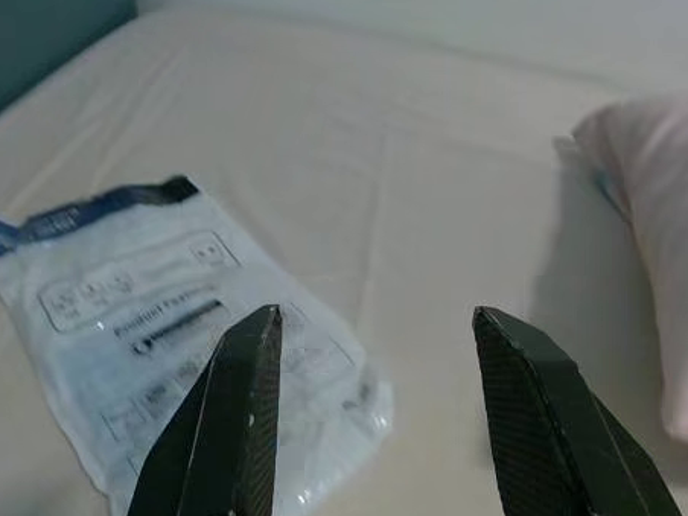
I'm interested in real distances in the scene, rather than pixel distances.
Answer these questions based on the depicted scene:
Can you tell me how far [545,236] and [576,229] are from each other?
0.107 ft

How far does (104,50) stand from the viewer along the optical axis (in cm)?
73.1

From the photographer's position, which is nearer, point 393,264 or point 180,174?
point 393,264

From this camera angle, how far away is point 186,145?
1.945ft

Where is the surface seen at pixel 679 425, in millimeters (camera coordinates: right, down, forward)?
(139, 69, 263)

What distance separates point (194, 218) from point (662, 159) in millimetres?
354

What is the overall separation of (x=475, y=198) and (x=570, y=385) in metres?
0.489

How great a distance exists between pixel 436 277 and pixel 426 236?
49 mm

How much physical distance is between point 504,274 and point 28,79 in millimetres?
522

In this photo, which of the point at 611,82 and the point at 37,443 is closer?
the point at 37,443

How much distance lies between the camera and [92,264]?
450 mm

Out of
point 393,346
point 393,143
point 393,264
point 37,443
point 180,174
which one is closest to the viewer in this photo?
point 37,443

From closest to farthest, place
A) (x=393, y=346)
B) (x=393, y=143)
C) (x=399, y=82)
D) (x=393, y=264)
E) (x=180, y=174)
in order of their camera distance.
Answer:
1. (x=393, y=346)
2. (x=393, y=264)
3. (x=180, y=174)
4. (x=393, y=143)
5. (x=399, y=82)

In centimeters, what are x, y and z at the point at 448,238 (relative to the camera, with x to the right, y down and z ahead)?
(8.5, -1.6, 51.3)

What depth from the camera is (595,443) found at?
75 mm

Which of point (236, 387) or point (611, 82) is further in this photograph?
point (611, 82)

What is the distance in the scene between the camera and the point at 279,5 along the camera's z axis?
831 millimetres

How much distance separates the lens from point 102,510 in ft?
1.056

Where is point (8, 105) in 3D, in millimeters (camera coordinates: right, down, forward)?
(-339, -154, 620)

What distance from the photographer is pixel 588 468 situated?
0.237ft

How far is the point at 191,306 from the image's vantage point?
42.7 centimetres

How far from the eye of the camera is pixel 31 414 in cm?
36.3
